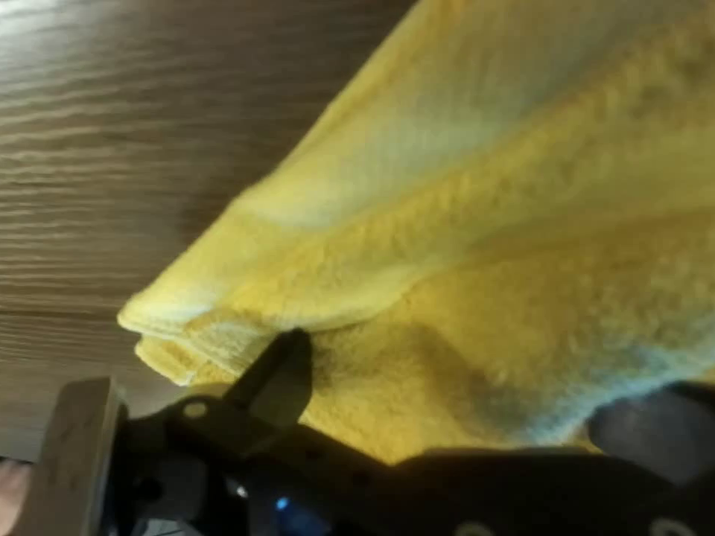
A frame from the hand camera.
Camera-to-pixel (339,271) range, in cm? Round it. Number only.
13
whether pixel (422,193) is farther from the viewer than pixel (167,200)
No.
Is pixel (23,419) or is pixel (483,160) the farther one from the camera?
pixel (23,419)
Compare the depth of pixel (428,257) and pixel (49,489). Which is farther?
pixel (428,257)
